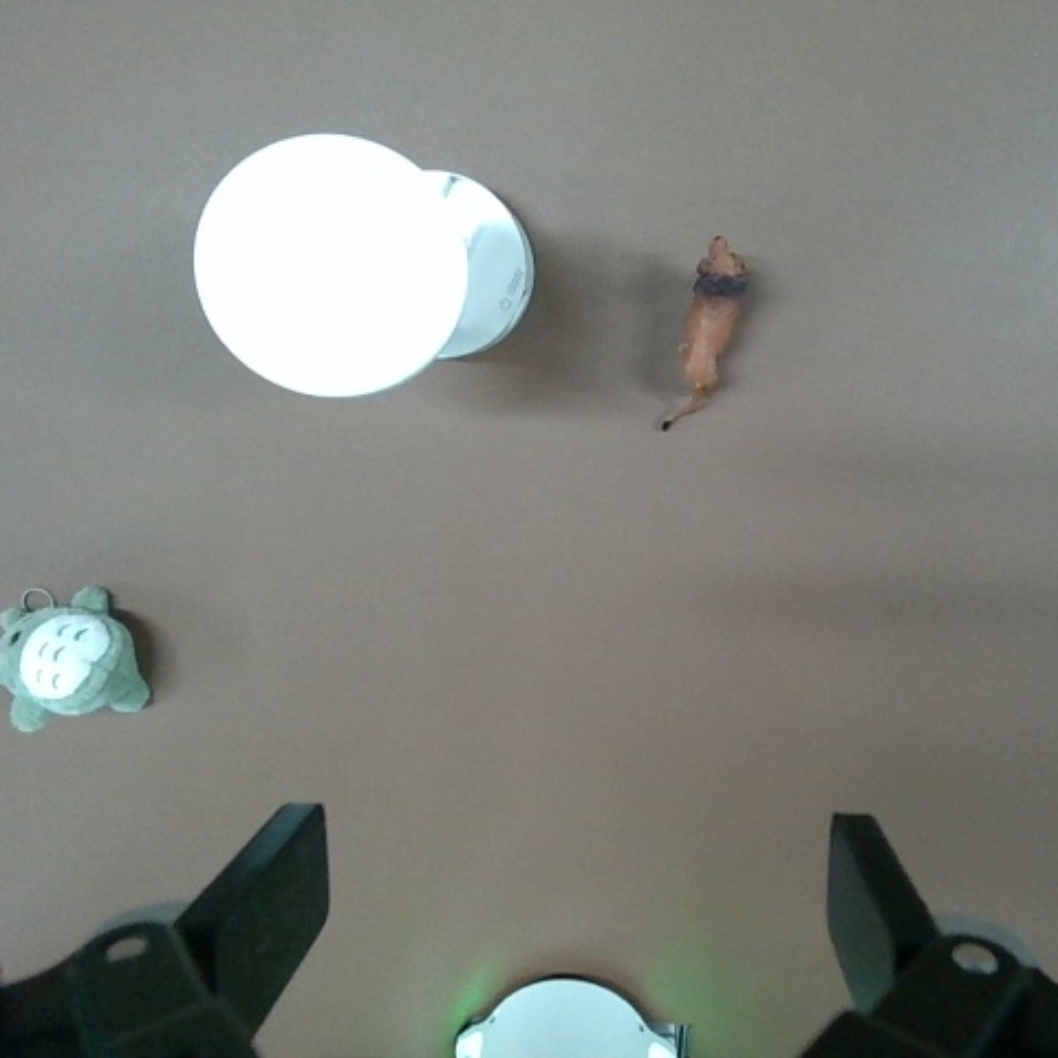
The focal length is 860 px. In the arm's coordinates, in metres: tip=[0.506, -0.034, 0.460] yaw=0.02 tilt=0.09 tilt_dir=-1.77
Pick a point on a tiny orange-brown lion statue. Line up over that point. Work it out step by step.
Tiny orange-brown lion statue: pixel (721, 285)
Going straight down, the gripper lands at: (631, 510)
Gap right in the picture: about 0.061 m
Gap up in the picture: about 0.150 m
Picture right, in the arm's axes = (cos(yaw), sin(yaw)) = (cos(0.02), sin(0.02)) = (1.000, 0.020)
Picture up, in the arm's axes = (-sin(yaw), cos(yaw)) = (-0.020, 1.000)
Move = gap right * picture right + gap up * picture up = 0.061 * (1.000, 0.020) + 0.150 * (-0.020, 1.000) = (0.058, 0.151) m
Target = tip + move = (0.506, -0.034) + (0.058, 0.151) = (0.564, 0.117) m
Distance to move = sqrt(0.058^2 + 0.151^2) = 0.162 m
Already lined up (within 0.02 m)? 0.162 >= 0.02, so no
